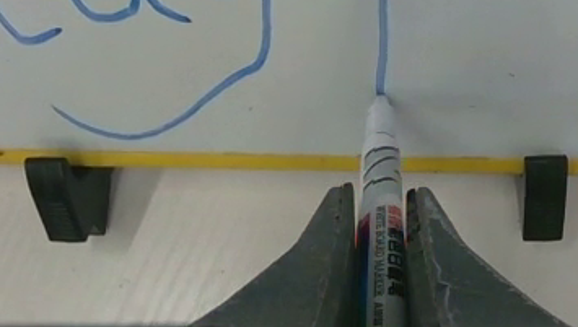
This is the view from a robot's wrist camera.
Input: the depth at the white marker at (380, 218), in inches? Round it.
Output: 5 in
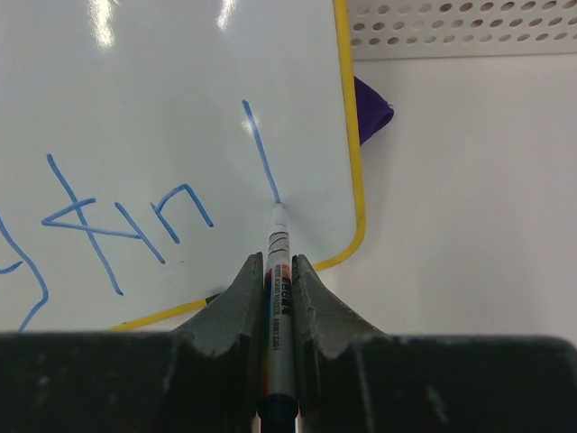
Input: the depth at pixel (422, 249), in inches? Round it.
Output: 11 in
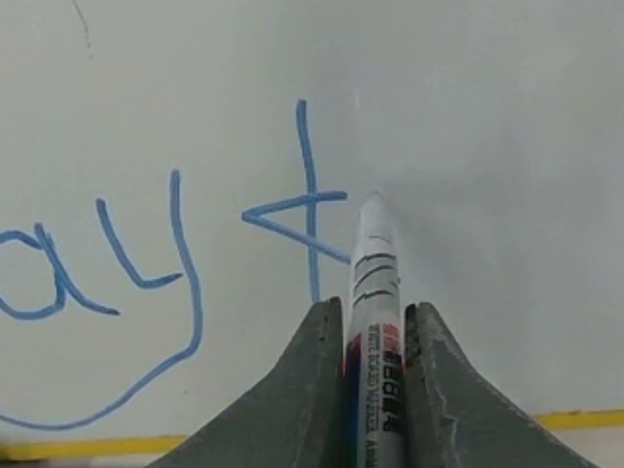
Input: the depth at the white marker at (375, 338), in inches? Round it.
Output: 5 in
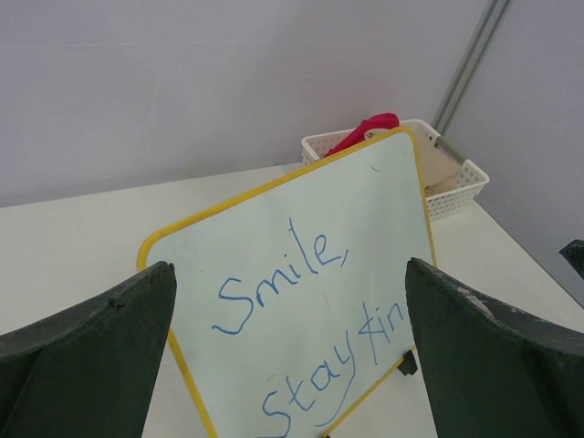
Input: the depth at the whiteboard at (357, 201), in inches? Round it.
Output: 17 in
